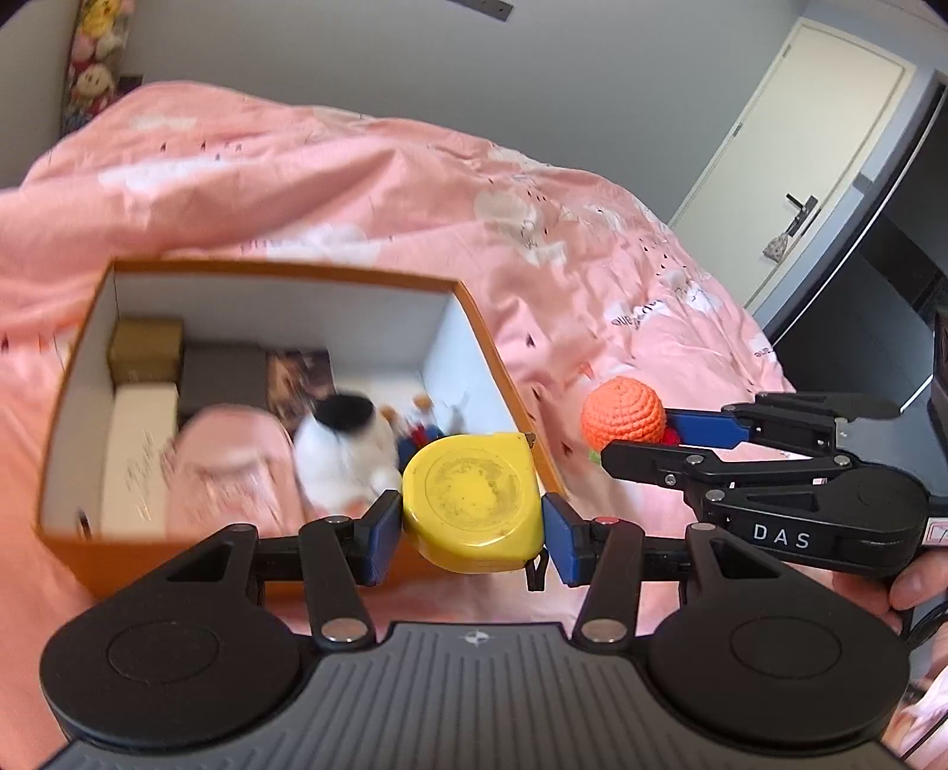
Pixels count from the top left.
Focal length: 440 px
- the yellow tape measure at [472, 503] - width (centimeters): 4
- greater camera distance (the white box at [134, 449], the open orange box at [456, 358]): open orange box
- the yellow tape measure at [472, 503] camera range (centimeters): 14
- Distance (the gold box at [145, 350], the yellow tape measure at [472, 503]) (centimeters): 28
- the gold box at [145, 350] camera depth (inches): 10
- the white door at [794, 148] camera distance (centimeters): 156
